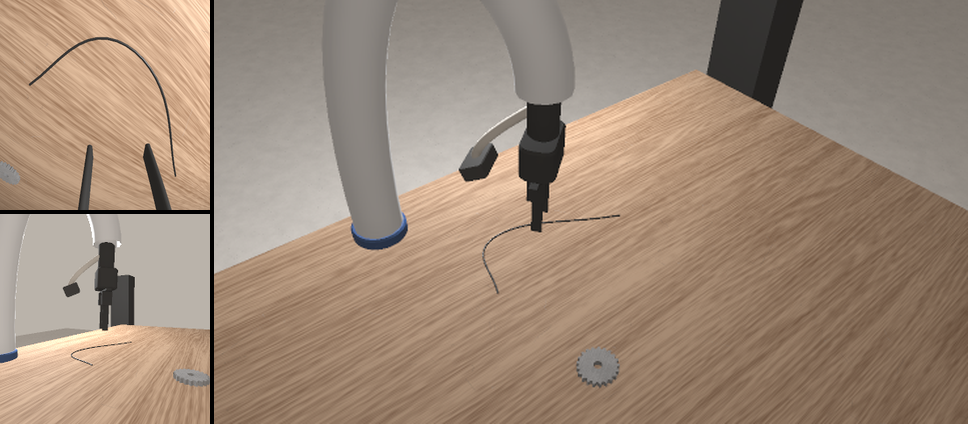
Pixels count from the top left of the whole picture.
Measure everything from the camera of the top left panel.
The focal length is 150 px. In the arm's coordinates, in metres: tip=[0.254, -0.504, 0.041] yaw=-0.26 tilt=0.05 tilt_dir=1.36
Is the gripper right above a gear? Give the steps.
Gear: at (8, 170)
Going straight down, the gripper lands at: (114, 116)
Offset right in the picture ≈ -0.192 m
Offset up in the picture ≈ -0.110 m
Picture right, in the arm's axes = (cos(yaw), sin(yaw)) = (cos(-0.26), sin(-0.26)) = (0.966, -0.257)
Picture up, in the arm's axes = (-sin(yaw), cos(yaw)) = (0.257, 0.966)
Move = offset right · picture right + offset up · picture up = -0.192 · (0.966, -0.257) + (-0.110) · (0.257, 0.966) = (-0.214, -0.057) m
Goal = tip + move = (0.254, -0.504) + (-0.214, -0.057) = (0.040, -0.561) m
Length of the move = √((-0.214)² + (-0.057)²) = 0.221 m
Lined up (within 0.02 m)? 0.221 ≥ 0.02, so no
